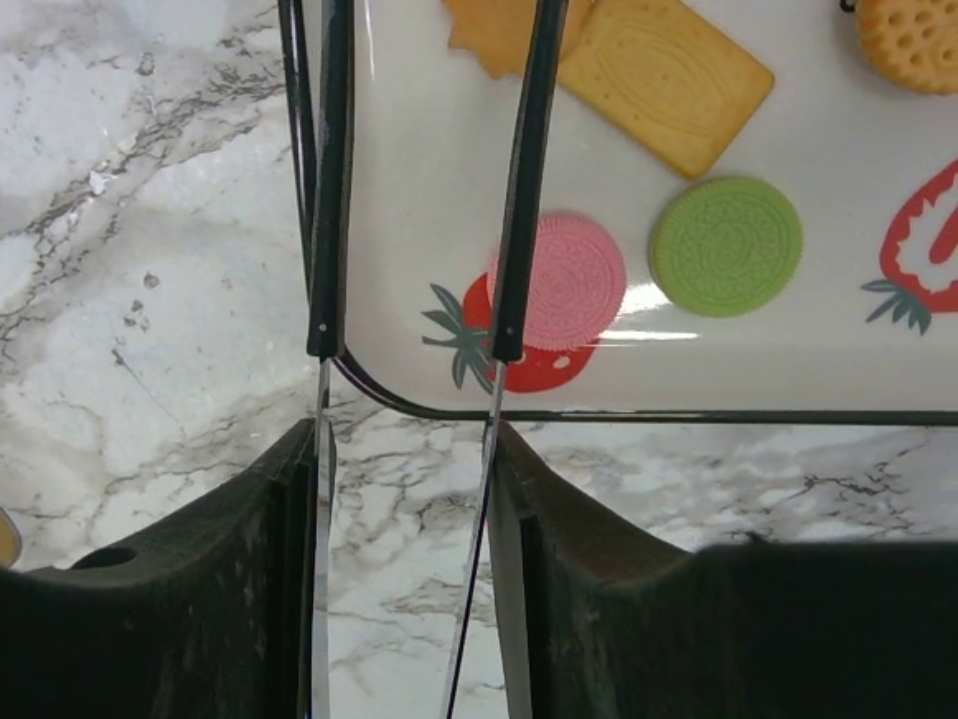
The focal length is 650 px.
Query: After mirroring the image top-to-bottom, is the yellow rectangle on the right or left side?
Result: Right
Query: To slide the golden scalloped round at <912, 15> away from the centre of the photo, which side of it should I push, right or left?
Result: Left
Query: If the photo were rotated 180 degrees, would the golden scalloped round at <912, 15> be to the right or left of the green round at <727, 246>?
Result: Left
